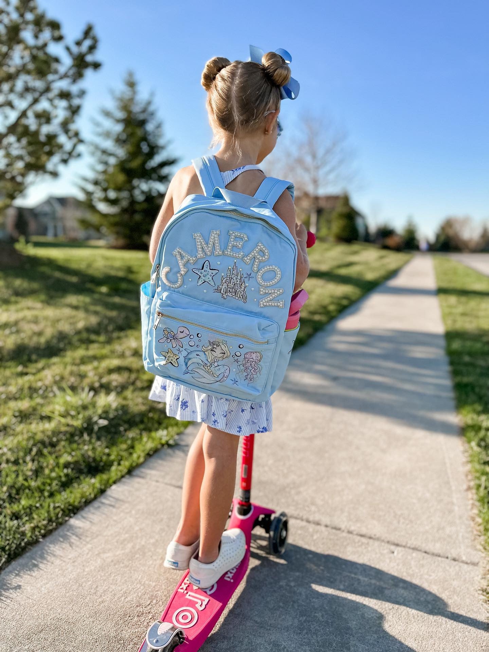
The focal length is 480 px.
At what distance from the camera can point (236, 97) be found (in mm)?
1706

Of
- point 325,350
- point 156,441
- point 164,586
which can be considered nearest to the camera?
point 164,586

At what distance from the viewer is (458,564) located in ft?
7.48

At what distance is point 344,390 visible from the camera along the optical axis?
14.7 feet

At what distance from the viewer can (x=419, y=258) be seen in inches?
1168

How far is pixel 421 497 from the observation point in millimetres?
2807

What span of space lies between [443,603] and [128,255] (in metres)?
14.3

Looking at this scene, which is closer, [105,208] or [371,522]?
[371,522]

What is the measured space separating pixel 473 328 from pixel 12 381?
6668 mm

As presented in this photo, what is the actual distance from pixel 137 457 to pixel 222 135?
200cm

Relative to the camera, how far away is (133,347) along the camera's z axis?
5.07 m

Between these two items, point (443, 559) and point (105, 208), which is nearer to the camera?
point (443, 559)

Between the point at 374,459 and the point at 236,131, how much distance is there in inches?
92.1

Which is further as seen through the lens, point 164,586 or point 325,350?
point 325,350

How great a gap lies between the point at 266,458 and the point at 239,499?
90cm

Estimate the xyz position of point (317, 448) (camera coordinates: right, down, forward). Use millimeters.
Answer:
(503, 842, 3309)

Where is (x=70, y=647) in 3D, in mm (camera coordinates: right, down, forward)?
(-619, 1143, 1711)

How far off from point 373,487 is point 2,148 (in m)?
9.95

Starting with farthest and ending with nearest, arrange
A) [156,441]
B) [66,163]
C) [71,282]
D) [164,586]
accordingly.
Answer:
[66,163], [71,282], [156,441], [164,586]

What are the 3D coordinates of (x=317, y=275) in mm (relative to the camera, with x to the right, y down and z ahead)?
(2022, -1393, 13289)

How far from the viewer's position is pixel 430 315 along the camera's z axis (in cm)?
873

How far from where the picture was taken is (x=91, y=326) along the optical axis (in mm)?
5703

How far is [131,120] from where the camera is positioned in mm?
23281
